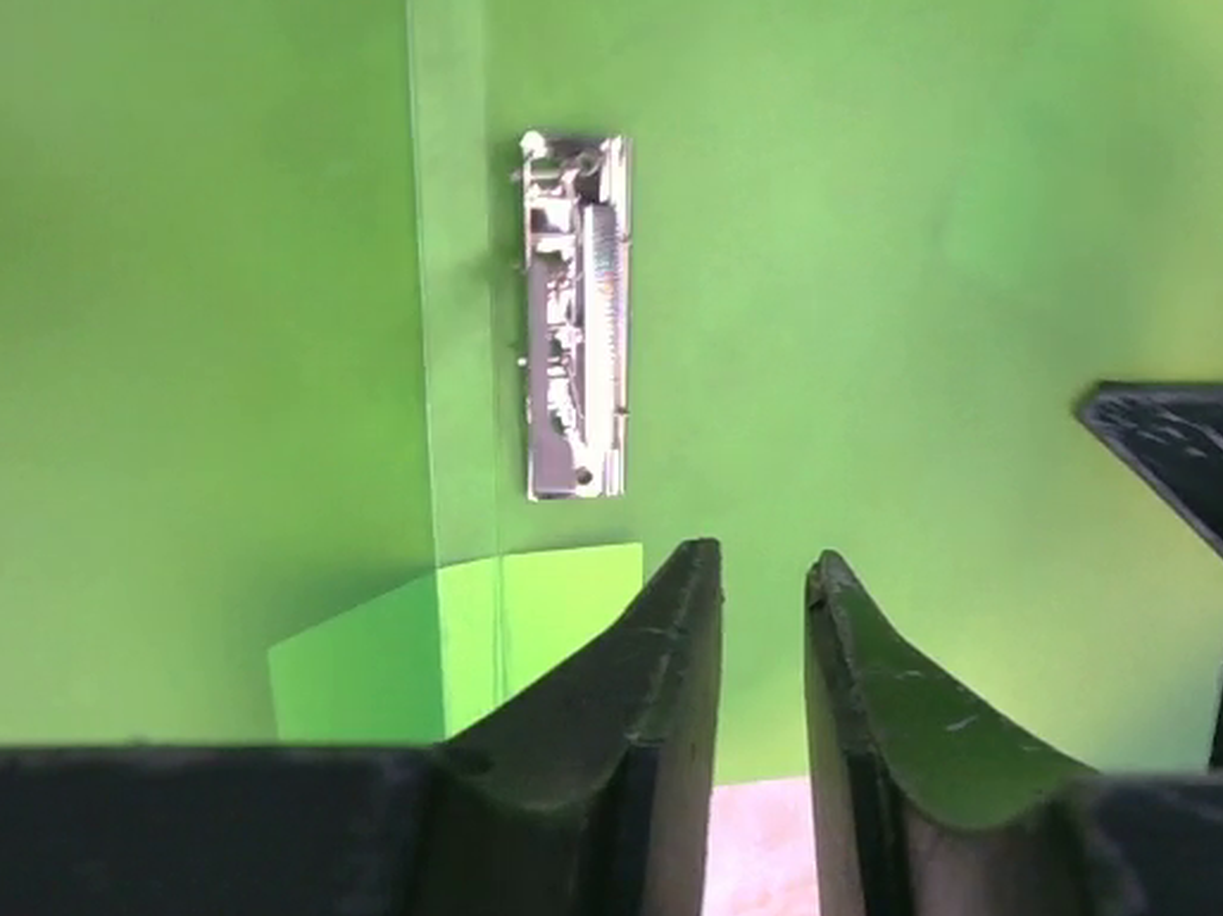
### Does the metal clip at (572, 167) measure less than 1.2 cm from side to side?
Nope.

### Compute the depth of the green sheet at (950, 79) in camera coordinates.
31.6 cm.

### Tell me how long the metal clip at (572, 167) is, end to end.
10.0 cm.

